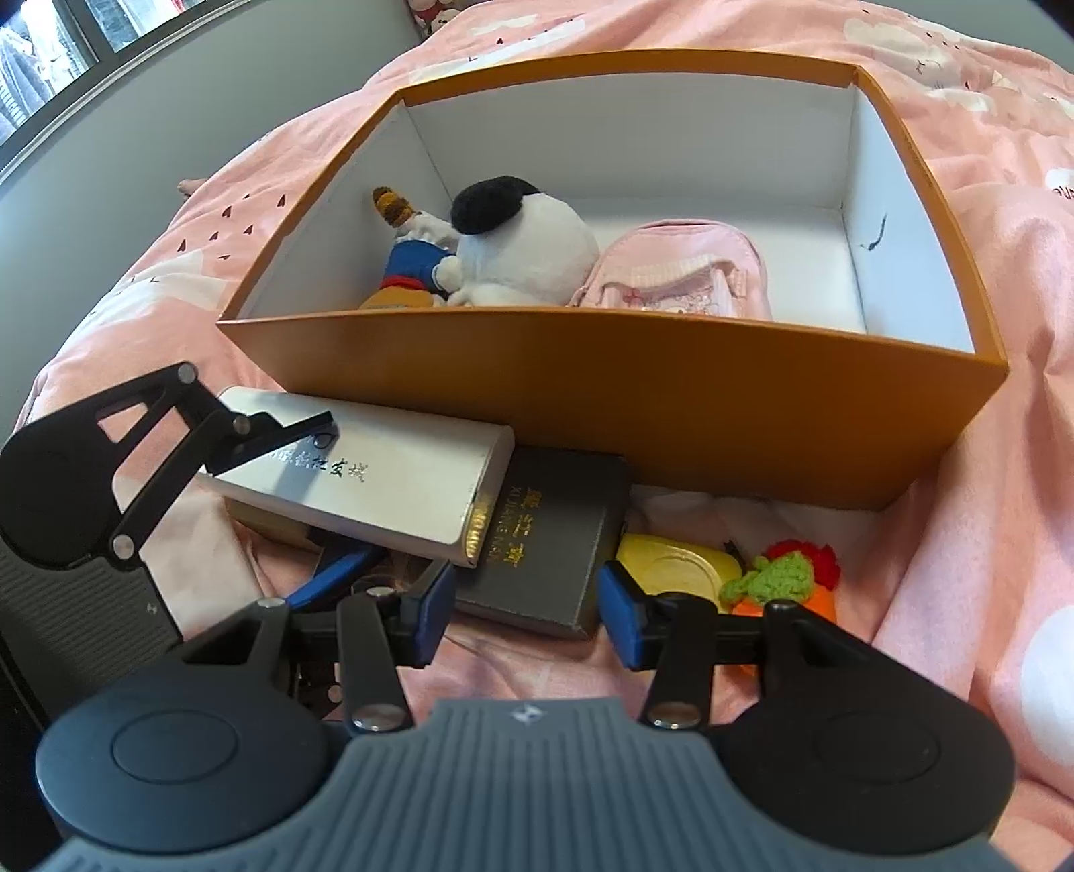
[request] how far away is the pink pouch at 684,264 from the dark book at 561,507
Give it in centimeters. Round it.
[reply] 11 cm
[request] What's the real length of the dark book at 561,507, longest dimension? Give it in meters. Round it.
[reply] 0.07 m
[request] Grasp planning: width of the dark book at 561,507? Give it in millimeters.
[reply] 49 mm
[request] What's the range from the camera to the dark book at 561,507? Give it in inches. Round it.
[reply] 8 in
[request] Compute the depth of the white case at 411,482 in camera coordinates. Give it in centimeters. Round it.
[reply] 18 cm
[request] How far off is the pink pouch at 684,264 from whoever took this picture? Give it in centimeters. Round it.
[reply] 19 cm
